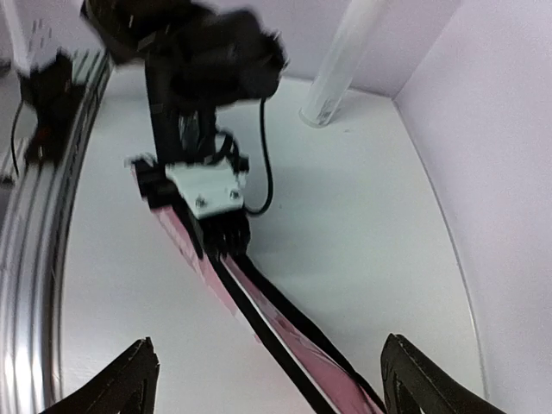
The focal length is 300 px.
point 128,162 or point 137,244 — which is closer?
point 137,244

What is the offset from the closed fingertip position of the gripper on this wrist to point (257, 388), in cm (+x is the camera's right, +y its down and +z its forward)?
(-1.6, 18.6, 24.8)

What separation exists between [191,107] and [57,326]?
0.34 meters

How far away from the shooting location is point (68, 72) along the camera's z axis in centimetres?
35.8

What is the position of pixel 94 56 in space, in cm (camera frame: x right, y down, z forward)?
(-39.8, -34.2, 53.1)

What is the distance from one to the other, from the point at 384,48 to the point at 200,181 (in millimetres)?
610

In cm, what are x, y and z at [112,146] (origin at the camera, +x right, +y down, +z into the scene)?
(-27.4, -10.7, 45.9)

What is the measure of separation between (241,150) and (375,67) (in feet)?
1.38

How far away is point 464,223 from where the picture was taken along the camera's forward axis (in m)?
0.54

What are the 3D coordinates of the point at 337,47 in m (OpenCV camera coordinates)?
(0.112, -0.265, 0.435)

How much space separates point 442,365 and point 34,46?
0.81m

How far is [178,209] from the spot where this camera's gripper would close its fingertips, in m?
0.19

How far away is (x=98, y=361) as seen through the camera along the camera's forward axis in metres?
0.30

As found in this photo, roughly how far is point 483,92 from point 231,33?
0.56 metres

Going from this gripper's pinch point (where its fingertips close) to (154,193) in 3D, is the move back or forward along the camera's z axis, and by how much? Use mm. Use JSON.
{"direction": "forward", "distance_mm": 143}

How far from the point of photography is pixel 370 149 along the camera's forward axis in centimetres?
61.0

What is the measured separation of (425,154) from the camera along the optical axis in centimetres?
65.1

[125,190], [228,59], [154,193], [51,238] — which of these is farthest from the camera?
[125,190]

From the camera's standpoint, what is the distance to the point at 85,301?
336 mm

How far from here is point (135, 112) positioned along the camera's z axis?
50.5 cm

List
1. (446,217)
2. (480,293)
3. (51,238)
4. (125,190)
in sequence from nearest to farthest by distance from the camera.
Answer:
1. (51,238)
2. (125,190)
3. (480,293)
4. (446,217)

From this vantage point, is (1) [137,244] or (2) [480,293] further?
(2) [480,293]

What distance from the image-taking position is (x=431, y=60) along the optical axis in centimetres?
59.4

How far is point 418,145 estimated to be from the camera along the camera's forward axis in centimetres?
67.3

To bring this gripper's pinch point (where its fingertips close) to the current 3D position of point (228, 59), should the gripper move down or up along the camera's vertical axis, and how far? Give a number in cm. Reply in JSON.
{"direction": "up", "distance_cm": 15.2}

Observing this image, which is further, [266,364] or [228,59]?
[266,364]

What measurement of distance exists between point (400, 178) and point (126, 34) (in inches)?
22.56
